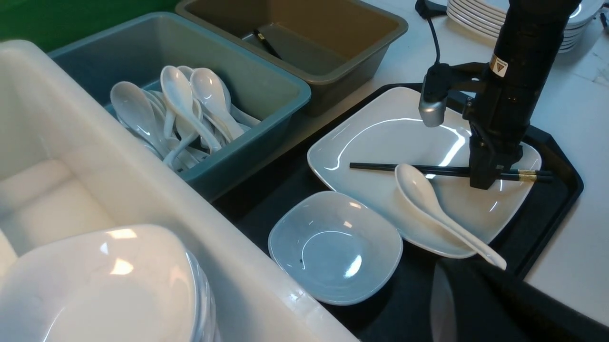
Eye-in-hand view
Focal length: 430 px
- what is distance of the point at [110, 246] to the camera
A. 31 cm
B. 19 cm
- A.
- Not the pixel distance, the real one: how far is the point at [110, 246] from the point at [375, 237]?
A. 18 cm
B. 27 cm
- B.
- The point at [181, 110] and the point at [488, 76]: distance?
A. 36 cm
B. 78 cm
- A.
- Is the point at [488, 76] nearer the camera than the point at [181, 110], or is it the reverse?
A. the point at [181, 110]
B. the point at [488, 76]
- B.
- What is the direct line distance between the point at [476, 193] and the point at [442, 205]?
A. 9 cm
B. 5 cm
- B.
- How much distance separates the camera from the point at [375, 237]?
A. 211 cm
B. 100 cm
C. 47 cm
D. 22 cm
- C.
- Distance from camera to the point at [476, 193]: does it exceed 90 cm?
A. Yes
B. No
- B.
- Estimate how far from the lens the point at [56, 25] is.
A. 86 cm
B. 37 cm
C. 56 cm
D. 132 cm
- C.
